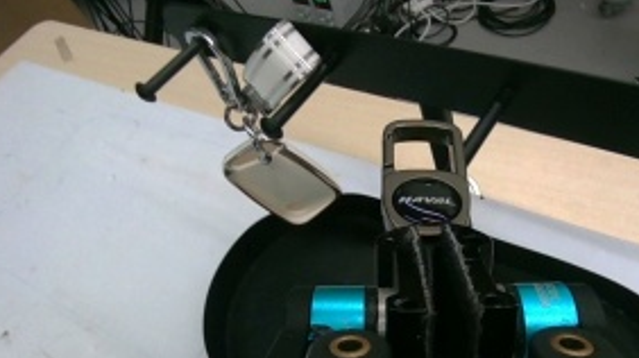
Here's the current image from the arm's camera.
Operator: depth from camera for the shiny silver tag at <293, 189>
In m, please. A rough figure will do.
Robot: 0.29 m
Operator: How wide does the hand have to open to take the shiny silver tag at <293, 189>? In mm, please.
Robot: 35 mm
